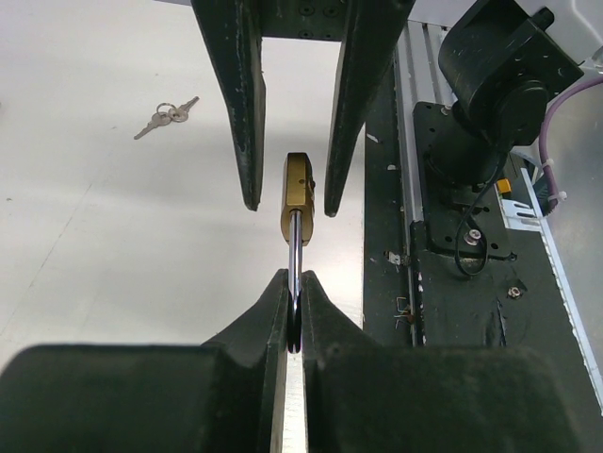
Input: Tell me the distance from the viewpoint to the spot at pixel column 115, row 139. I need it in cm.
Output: 34.6cm
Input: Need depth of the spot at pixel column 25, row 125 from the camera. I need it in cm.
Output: 34.4cm
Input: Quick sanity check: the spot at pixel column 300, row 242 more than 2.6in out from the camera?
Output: yes
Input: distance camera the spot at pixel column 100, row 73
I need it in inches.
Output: 15.8in
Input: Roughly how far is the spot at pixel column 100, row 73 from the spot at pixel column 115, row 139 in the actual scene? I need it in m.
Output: 0.113m
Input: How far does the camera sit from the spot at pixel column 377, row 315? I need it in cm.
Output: 29.0cm
